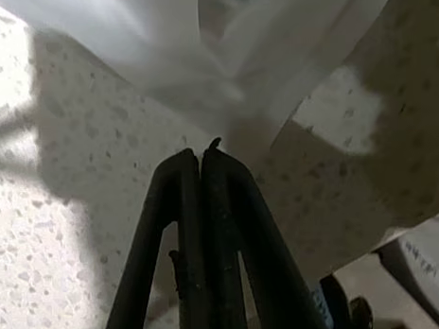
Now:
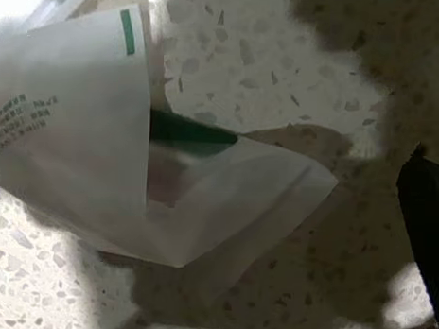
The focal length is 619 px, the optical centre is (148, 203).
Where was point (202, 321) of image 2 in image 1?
hidden
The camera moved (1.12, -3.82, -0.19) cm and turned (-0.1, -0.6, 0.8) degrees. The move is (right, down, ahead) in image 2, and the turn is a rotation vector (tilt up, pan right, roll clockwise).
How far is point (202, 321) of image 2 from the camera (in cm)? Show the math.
Match in image 1: hidden, so can't triangulate
Depth ≈ 18.7 cm
